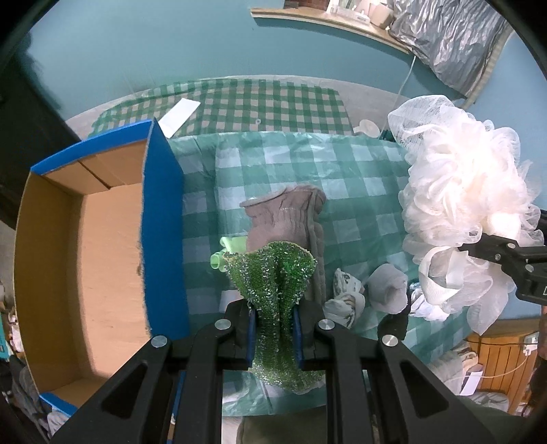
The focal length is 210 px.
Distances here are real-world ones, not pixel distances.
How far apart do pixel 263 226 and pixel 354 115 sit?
3.375ft

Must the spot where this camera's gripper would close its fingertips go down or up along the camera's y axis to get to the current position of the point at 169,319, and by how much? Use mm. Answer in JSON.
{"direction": "down", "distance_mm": 39}

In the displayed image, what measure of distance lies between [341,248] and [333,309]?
10.3cm

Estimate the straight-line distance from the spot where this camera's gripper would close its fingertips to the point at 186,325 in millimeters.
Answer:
130

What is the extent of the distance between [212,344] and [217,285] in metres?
0.168

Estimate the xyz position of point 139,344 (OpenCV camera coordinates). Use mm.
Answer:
(-163, 140, 192)

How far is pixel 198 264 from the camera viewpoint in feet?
0.757

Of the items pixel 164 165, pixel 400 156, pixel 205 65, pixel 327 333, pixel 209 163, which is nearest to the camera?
pixel 327 333

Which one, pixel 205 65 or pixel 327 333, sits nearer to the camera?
pixel 327 333

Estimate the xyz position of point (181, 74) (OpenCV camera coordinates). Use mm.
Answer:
(-361, -622, 603)

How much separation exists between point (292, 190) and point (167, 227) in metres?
0.125

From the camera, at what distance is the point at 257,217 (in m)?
0.202

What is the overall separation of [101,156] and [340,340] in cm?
27.1

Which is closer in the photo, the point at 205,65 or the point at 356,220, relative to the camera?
the point at 356,220

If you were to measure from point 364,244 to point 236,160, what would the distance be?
0.674 feet

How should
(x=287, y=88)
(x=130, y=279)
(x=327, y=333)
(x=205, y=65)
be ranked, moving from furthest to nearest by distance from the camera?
1. (x=287, y=88)
2. (x=205, y=65)
3. (x=130, y=279)
4. (x=327, y=333)

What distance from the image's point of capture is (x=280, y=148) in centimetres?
28.0

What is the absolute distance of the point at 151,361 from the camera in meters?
0.053

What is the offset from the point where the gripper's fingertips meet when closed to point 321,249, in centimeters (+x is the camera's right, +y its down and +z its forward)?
(5.1, -1.5, 8.3)

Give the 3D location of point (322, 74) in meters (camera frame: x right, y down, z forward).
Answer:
(0.212, -0.656, 0.682)

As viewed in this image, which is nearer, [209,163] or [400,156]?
[209,163]

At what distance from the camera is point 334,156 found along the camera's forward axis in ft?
0.943

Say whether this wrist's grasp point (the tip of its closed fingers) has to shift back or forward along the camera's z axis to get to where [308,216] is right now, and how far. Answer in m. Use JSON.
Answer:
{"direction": "forward", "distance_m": 0.074}

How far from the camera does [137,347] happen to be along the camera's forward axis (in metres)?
0.190

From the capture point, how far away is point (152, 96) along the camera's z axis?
636 mm

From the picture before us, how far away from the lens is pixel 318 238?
211 mm

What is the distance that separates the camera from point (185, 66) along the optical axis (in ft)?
1.878
